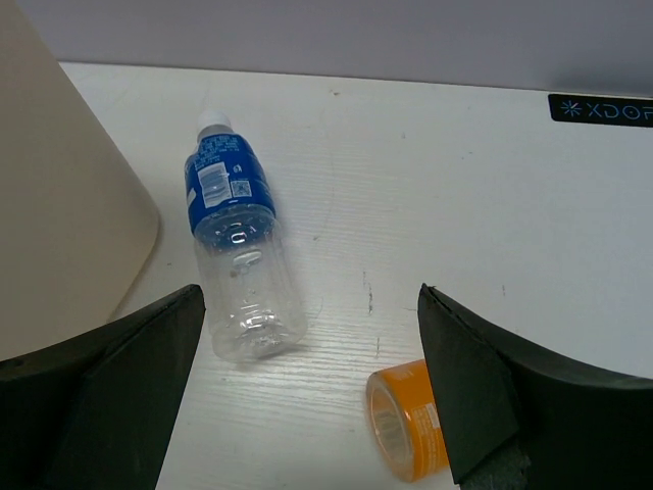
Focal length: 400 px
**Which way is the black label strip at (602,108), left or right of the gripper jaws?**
Right

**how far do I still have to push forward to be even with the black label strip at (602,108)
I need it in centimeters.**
26.7 centimeters

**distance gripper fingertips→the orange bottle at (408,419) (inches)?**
4.3 inches

